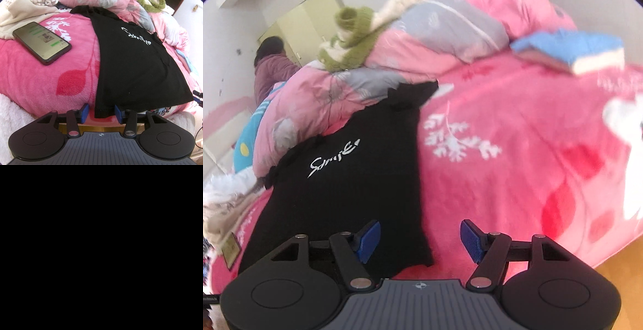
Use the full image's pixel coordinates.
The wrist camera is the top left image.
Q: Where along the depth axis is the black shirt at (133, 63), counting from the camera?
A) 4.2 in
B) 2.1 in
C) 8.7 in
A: C
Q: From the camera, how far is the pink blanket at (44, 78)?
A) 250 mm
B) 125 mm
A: B
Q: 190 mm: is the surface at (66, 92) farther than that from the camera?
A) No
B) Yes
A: A
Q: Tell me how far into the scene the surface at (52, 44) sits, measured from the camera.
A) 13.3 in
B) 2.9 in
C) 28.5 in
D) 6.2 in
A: D
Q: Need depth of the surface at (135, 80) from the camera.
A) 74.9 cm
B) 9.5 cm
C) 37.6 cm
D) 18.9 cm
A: D
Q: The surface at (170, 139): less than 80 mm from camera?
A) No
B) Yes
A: B
